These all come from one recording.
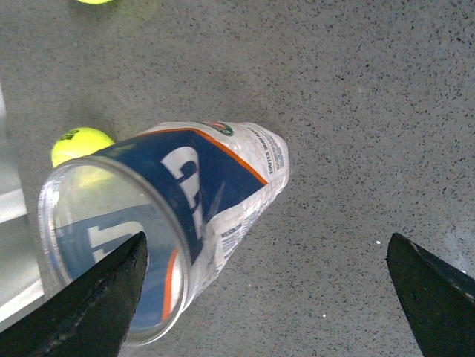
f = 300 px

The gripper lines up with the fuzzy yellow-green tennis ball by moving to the left.
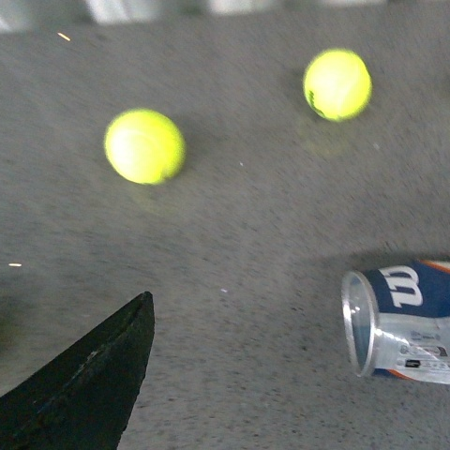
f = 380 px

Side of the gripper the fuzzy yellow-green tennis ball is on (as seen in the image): right
